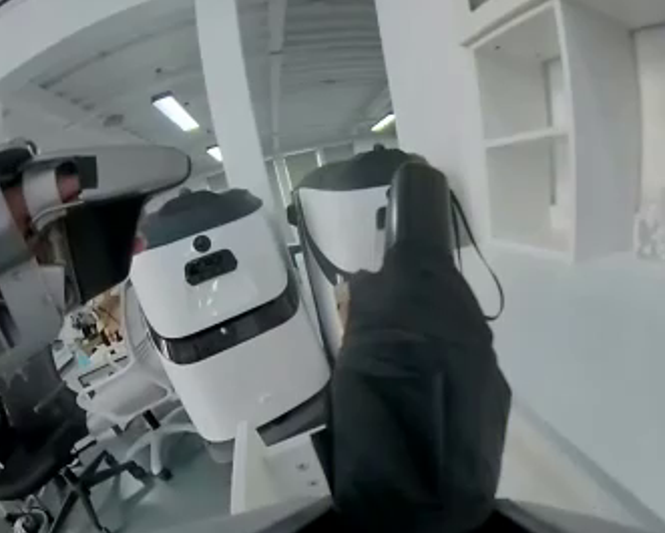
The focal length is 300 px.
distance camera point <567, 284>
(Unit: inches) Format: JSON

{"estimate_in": 15.5}

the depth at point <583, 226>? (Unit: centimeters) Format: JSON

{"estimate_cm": 45.0}

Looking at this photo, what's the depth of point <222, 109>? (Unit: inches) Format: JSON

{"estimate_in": 65.5}

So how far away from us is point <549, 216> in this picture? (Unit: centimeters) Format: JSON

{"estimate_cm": 74.6}

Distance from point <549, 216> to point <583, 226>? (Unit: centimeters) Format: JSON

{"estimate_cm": 34.3}

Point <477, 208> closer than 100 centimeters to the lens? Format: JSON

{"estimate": false}

